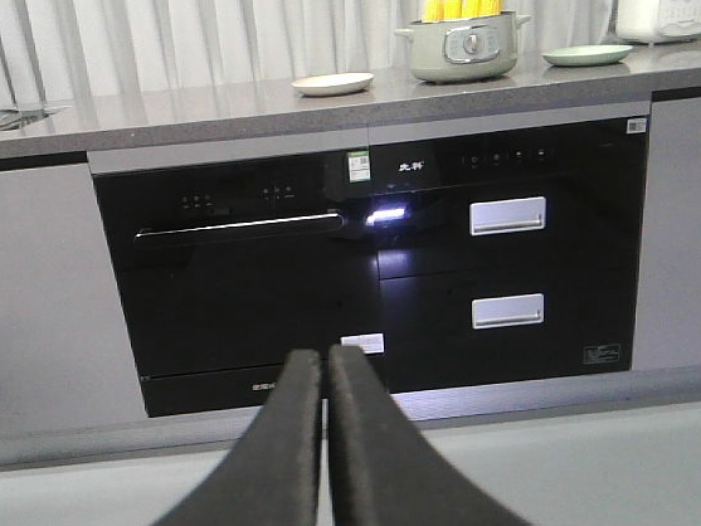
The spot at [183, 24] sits 176 centimetres from the camera.
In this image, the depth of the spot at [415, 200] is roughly 136 centimetres.
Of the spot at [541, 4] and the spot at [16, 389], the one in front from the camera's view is the spot at [16, 389].
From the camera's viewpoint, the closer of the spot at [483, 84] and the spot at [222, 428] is the spot at [483, 84].
